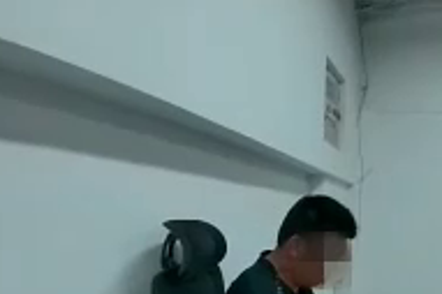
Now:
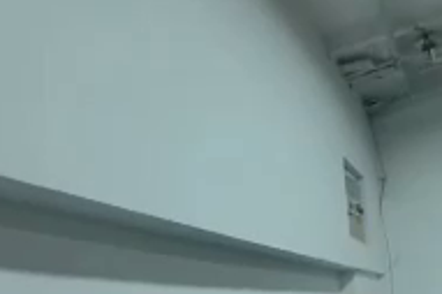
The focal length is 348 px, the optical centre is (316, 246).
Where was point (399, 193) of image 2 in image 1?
[380, 104]
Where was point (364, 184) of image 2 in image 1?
[345, 88]
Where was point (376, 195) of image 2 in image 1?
[355, 102]
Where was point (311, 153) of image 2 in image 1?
[293, 46]
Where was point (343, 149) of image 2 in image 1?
[328, 49]
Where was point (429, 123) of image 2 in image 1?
[421, 38]
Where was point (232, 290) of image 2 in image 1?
[197, 177]
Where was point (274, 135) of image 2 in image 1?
[256, 18]
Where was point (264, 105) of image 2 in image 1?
out of view
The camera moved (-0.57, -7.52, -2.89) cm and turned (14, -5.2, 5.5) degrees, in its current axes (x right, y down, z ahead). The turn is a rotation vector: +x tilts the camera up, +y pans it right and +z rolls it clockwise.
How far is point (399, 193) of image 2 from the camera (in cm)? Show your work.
Match in image 1: (380, 104)
Lens distortion: too large to triangulate
Depth ~ 286.4 cm
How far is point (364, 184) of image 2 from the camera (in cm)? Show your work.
Match in image 1: (345, 88)
Lens distortion: too large to triangulate
Depth ~ 257.6 cm
